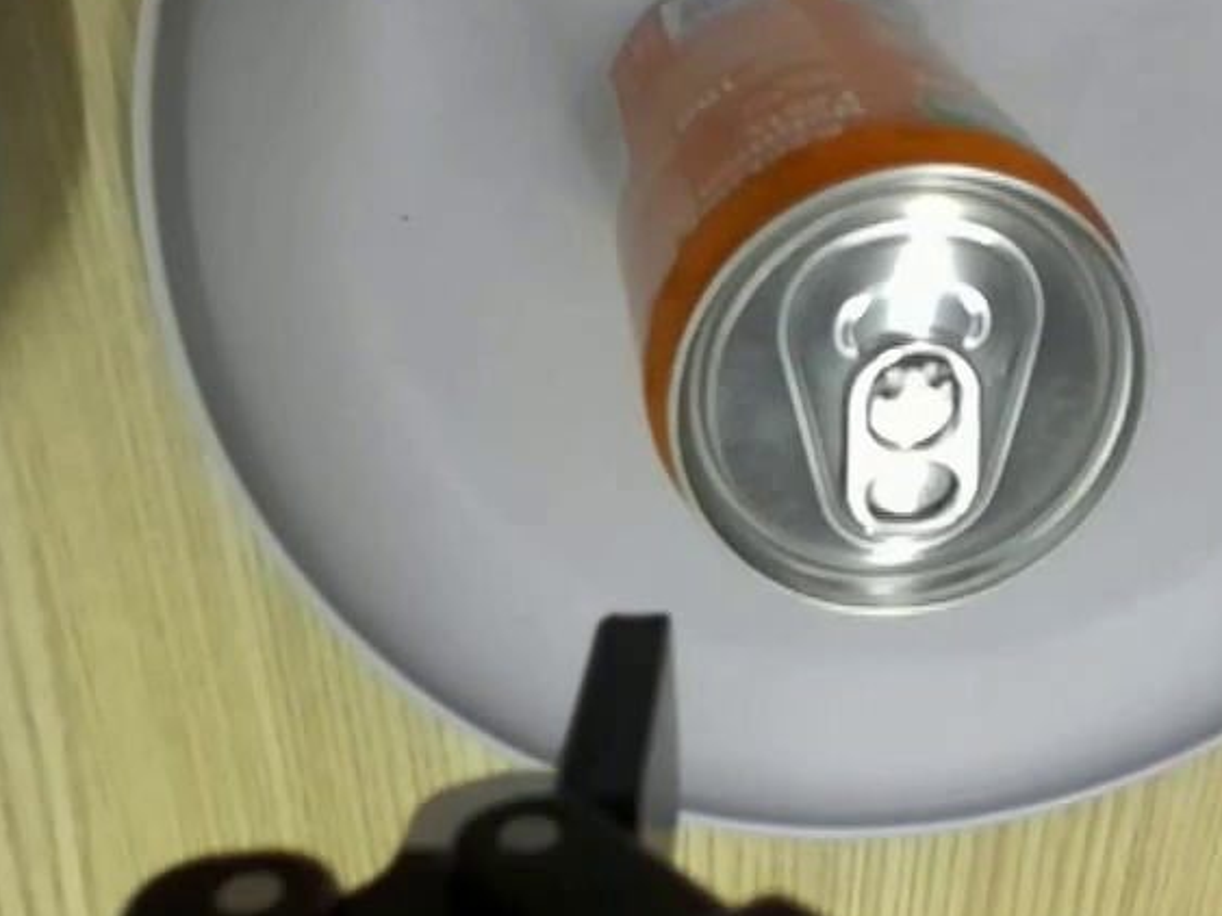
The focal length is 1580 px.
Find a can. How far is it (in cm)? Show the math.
Pixel: (882, 294)
Edges: (664, 459), (1013, 123)
Size in the image = √((1013 − 664)² + (459 − 123)²) = 484 px
True size ≈ 5.2 cm
Depth = focal length × true size ÷ size in the image = 1580 × 5.2 ÷ 484 = 17.0 cm
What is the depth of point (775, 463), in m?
0.174
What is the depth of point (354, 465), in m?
0.273
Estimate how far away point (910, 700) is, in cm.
32.8
